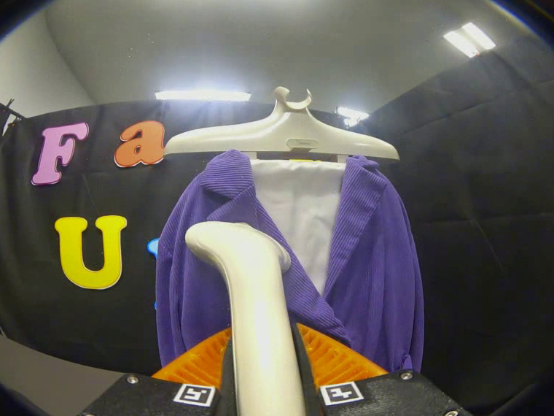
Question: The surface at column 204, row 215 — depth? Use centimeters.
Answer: 26.2 cm

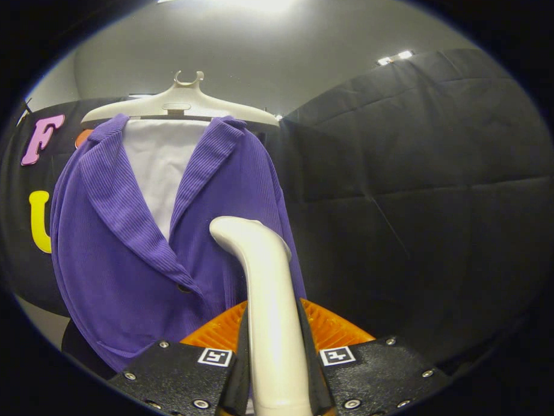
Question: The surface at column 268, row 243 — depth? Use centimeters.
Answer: 15.4 cm

